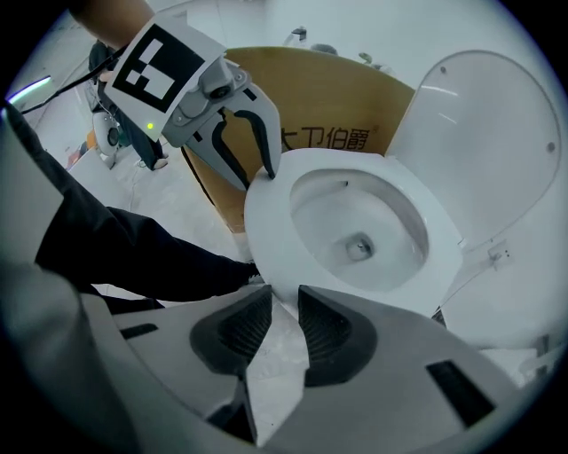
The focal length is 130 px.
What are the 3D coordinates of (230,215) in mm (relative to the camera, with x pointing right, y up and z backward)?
(-232, 36, -538)

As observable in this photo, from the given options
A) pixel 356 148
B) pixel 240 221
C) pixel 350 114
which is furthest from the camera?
pixel 240 221

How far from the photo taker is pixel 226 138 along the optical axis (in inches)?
11.62

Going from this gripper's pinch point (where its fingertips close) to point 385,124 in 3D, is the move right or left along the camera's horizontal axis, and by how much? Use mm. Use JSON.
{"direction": "right", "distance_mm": 362}

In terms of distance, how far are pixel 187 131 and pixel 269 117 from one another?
0.091 m

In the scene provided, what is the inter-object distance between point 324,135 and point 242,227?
511 millimetres

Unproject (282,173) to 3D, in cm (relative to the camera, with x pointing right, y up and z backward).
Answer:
(-0.4, 7.8, -19.7)

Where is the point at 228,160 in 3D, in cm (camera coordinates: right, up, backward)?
(-7.0, 7.8, -14.9)

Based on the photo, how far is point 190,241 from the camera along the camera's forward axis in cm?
65.2

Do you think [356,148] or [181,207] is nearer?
[356,148]

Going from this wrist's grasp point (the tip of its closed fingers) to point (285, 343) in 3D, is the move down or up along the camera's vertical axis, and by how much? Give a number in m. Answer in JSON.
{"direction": "down", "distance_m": 0.451}

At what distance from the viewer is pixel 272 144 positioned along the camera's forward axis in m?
0.149

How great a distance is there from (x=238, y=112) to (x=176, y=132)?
72 mm

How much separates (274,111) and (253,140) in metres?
0.234

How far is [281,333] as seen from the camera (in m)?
0.475

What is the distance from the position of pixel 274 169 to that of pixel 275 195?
0.036m

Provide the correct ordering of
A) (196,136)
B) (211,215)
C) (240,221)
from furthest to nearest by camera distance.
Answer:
(211,215)
(240,221)
(196,136)

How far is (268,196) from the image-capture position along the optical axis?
0.171m

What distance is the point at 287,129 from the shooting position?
1.047 feet

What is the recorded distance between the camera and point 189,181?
0.900m

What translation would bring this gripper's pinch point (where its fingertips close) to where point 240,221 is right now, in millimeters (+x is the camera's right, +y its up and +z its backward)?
(-198, 67, -479)

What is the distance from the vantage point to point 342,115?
1.021 feet

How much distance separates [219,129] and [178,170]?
4.291 ft

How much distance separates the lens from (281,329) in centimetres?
48.5

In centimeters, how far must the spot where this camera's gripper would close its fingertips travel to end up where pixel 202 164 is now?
38.7

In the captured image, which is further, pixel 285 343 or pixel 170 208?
pixel 170 208

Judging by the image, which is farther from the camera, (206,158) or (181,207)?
(181,207)
